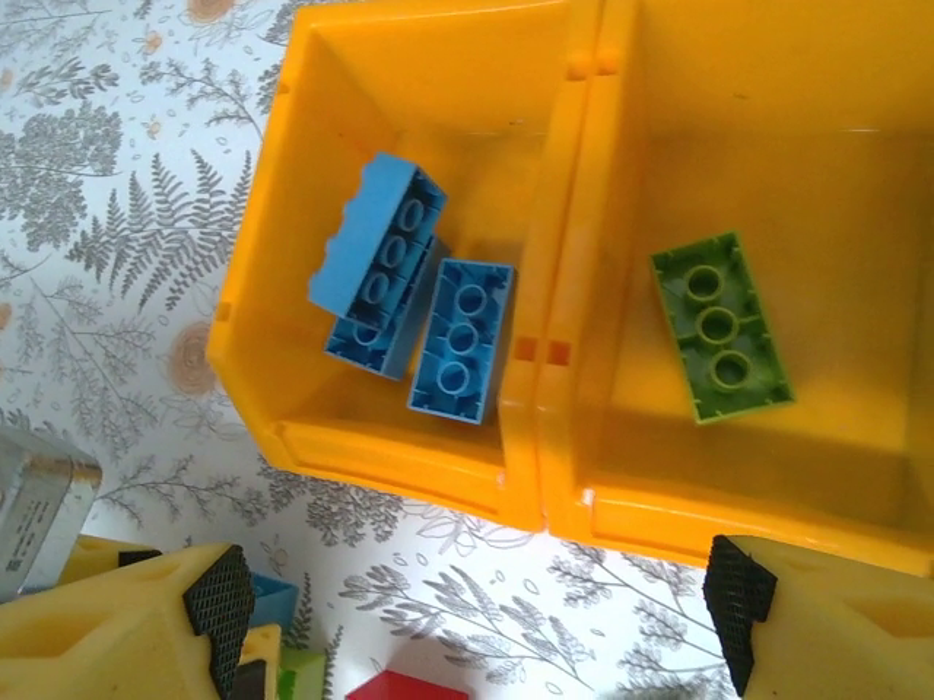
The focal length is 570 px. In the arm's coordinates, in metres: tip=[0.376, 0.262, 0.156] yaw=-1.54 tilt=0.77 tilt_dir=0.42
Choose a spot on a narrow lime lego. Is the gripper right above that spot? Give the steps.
Narrow lime lego: at (734, 371)
Spot straight below the gripper: (583, 532)
Error right in the picture ≈ 0.053 m
Error up in the picture ≈ 0.051 m
Picture right, in the arm's axes = (cos(yaw), sin(yaw)) = (cos(-1.54), sin(-1.54)) = (0.031, -1.000)
Picture up, in the arm's axes = (-sin(yaw), cos(yaw)) = (1.000, 0.031)
Move = error right × picture right + error up × picture up = 0.053 × (0.031, -1.000) + 0.051 × (1.000, 0.031) = (0.053, -0.051) m
New position = tip + move = (0.376, 0.262) + (0.053, -0.051) = (0.429, 0.211) m
Length of the move = √(0.053² + (-0.051)²) = 0.074 m
Lined up (within 0.02 m)? 0.074 ≥ 0.02, so no
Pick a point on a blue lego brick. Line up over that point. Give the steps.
Blue lego brick: at (381, 241)
Spot straight below the gripper: (583, 532)
Error right in the picture ≈ -0.067 m
Error up in the picture ≈ 0.107 m
Picture right, in the arm's axes = (cos(yaw), sin(yaw)) = (cos(-1.54), sin(-1.54)) = (0.031, -1.000)
Picture up, in the arm's axes = (-sin(yaw), cos(yaw)) = (1.000, 0.031)
Move = error right × picture right + error up × picture up = -0.067 × (0.031, -1.000) + 0.107 × (1.000, 0.031) = (0.105, 0.070) m
New position = tip + move = (0.376, 0.262) + (0.105, 0.070) = (0.481, 0.332) m
Length of the move = √(0.105² + 0.070²) = 0.126 m
Lined up before moving (within 0.02 m)? 0.126 ≥ 0.02, so no
